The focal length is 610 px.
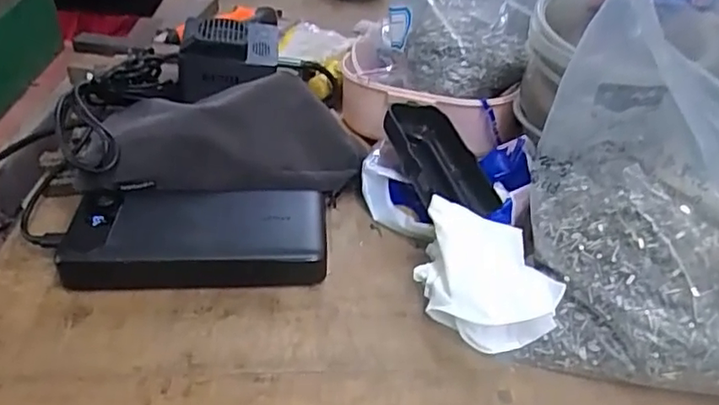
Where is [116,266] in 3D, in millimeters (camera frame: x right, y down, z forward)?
(-141, 37, 354)

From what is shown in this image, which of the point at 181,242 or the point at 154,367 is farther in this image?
the point at 181,242

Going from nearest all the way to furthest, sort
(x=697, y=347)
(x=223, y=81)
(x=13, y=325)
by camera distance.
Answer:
(x=697, y=347)
(x=13, y=325)
(x=223, y=81)

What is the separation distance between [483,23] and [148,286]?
314mm

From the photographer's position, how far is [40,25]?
2.269ft

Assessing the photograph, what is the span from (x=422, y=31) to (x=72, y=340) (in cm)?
33.3

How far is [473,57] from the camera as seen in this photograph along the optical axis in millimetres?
467

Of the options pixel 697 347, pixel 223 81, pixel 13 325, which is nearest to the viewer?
pixel 697 347

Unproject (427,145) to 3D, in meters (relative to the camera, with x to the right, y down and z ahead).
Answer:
(0.050, -0.042, 0.449)

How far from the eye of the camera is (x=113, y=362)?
1.043 feet

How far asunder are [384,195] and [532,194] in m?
0.106

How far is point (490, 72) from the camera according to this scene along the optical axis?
0.467 m

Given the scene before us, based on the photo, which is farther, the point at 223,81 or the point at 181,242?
the point at 223,81

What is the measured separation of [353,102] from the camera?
1.629ft

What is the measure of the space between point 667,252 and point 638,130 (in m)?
0.075

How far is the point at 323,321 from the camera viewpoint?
1.149ft

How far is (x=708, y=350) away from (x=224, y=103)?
0.332m

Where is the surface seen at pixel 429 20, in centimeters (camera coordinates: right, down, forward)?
(5.5, -14.4, 48.1)

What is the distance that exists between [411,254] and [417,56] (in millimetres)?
169

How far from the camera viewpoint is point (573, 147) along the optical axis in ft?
1.171

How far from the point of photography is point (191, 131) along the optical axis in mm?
413

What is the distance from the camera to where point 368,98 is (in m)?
0.481
